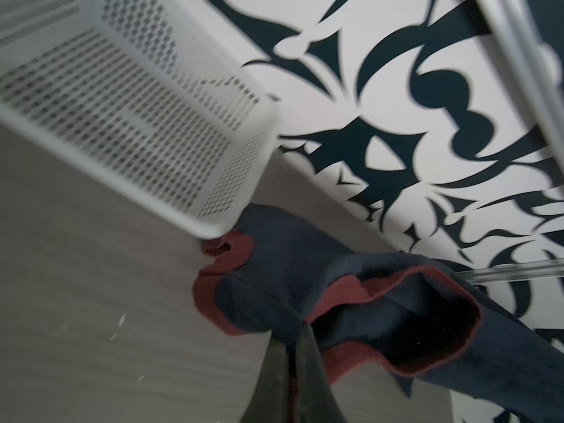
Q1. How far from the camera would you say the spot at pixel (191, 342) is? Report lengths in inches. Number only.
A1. 13.1

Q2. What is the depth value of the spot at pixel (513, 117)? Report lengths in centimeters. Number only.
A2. 39.3

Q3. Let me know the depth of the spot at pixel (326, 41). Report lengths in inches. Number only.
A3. 14.7

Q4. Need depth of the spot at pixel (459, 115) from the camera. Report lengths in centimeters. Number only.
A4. 41.2

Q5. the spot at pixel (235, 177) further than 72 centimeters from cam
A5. No.

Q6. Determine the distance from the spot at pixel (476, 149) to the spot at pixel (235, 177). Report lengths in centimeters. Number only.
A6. 47.0

